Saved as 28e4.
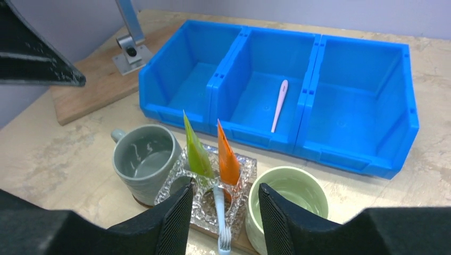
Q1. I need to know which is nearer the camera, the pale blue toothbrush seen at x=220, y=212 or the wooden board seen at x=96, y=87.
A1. The pale blue toothbrush.

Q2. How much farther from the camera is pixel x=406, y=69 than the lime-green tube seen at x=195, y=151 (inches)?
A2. 4.2 inches.

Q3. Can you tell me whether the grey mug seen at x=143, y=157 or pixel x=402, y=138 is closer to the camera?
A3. Pixel x=402, y=138.

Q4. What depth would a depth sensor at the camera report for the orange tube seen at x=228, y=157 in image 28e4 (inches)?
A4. 9.7 inches.

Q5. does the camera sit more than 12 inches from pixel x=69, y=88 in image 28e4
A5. Yes.

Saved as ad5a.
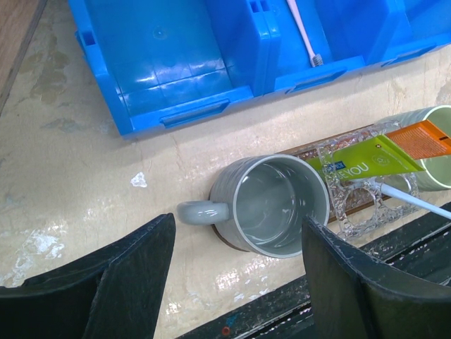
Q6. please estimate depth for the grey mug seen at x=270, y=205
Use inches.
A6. 13.2 inches.

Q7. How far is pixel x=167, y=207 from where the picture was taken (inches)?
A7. 13.9 inches.

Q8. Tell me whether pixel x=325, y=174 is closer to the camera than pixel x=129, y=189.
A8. Yes.

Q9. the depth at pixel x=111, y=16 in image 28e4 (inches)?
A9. 29.6 inches.

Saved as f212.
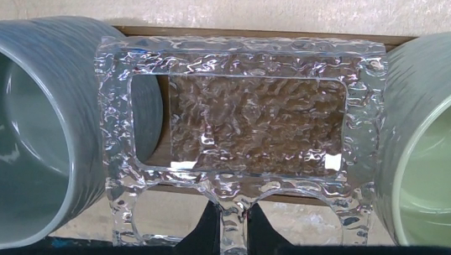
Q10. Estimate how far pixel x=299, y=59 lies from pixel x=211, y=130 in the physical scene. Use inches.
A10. 1.5 inches.

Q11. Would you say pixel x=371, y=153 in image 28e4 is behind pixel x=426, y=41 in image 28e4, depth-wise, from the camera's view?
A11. No.

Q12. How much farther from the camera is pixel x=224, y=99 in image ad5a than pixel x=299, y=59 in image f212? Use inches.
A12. 7.9 inches.

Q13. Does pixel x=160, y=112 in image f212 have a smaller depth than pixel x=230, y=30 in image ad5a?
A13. Yes.

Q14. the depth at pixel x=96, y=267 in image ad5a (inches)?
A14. 3.4 inches.

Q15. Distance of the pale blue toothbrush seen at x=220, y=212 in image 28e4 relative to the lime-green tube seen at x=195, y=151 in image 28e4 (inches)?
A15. 2.9 inches.

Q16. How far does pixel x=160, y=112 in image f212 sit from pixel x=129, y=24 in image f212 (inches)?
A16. 4.9 inches.

